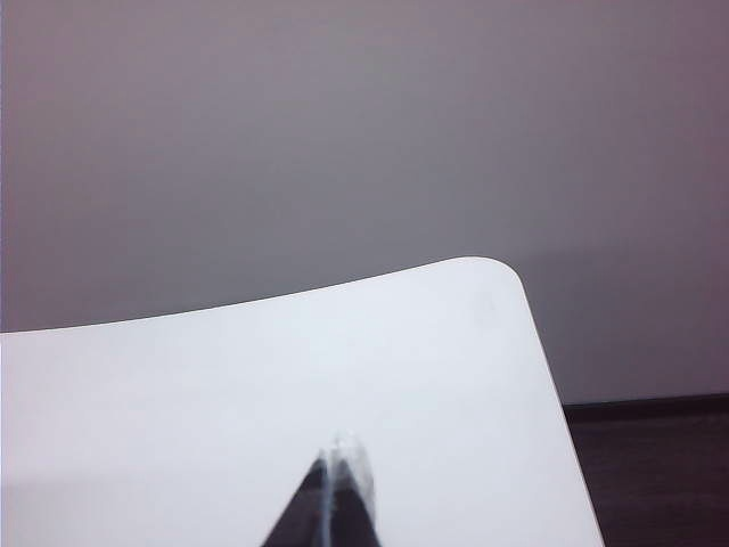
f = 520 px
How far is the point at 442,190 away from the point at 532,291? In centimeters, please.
24.5

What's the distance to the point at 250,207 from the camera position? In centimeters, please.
84.6

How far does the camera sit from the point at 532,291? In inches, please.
34.8

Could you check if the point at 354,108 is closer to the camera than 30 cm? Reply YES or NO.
NO

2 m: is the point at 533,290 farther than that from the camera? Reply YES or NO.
NO

